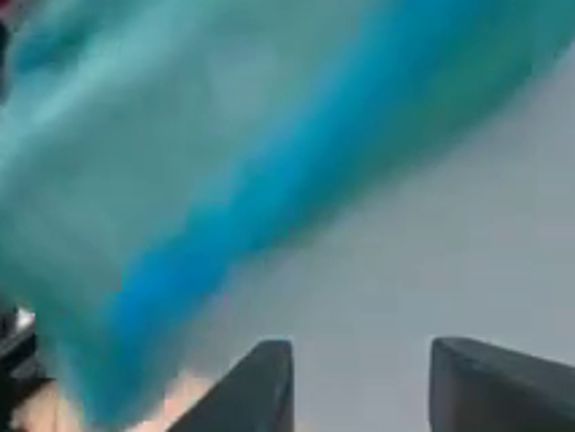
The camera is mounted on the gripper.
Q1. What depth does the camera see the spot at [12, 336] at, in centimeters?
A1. Estimated at 79.6 cm.

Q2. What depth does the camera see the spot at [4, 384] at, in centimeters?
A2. Estimated at 75.4 cm.

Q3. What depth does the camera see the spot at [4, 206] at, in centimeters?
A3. Estimated at 22.7 cm.

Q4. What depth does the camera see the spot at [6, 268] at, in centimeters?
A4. Estimated at 23.1 cm.

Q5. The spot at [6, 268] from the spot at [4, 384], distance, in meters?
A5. Looks like 0.566 m.

